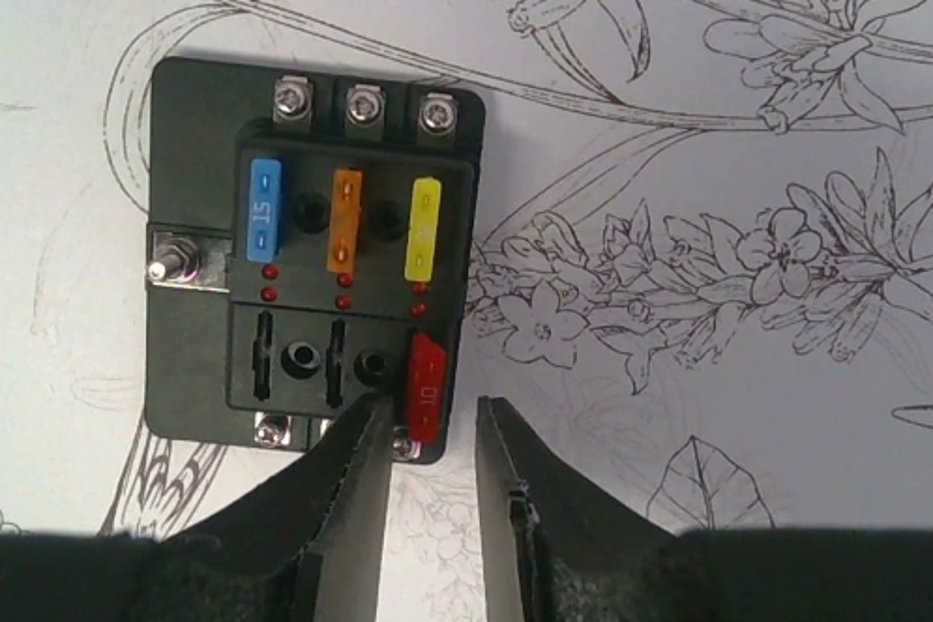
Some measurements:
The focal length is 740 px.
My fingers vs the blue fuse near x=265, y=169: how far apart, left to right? 2.7 cm to the left or so.
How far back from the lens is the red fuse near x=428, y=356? I'd estimate 14.8 cm.
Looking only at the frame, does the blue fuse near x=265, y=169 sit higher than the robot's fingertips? Yes.
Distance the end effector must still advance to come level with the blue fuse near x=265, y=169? About 2.7 cm, forward only.
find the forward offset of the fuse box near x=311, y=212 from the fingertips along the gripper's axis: 3.0 cm ahead.
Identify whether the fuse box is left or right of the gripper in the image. That's left.
